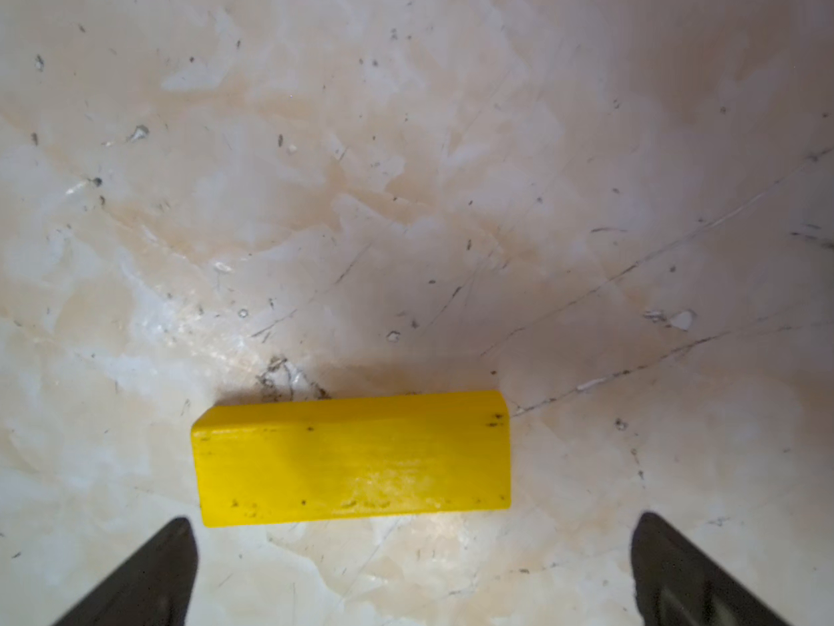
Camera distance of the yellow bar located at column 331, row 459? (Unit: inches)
5.1 in.
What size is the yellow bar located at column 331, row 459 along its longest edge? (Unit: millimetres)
90 mm.
